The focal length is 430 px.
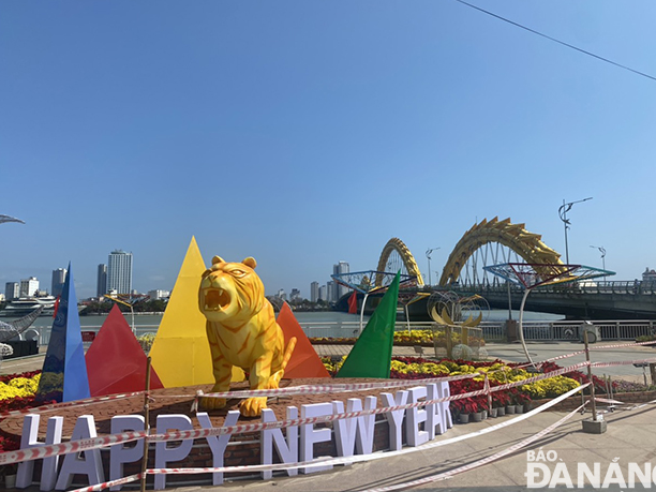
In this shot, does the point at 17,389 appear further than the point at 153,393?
Yes

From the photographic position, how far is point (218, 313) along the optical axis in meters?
4.89

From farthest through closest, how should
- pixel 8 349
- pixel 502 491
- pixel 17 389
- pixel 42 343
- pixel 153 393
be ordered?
pixel 42 343
pixel 8 349
pixel 17 389
pixel 153 393
pixel 502 491

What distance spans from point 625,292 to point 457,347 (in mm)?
29706

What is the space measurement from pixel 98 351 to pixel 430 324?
1938cm

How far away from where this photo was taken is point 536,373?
9433mm

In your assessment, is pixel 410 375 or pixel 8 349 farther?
pixel 8 349

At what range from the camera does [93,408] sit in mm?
5986

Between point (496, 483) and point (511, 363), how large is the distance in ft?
23.6

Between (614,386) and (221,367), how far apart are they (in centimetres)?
800

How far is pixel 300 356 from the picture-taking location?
8208mm

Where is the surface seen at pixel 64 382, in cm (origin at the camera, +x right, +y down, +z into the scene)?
(-374, 194, 608)

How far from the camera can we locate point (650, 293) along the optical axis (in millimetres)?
32581

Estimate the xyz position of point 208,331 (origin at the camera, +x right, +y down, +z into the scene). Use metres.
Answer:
(-1.58, 1.14, 5.69)

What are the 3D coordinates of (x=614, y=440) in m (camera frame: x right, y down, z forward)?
(3.86, 2.62, 5.87)

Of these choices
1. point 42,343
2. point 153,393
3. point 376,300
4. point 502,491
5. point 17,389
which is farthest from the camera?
point 376,300

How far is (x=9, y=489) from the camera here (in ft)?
14.5

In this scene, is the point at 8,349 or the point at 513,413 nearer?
the point at 513,413

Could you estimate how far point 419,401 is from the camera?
5.89 meters

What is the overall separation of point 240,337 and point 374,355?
3.19 m

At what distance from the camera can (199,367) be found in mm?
7600

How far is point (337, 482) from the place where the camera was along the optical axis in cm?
446

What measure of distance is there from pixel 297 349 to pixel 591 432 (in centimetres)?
480
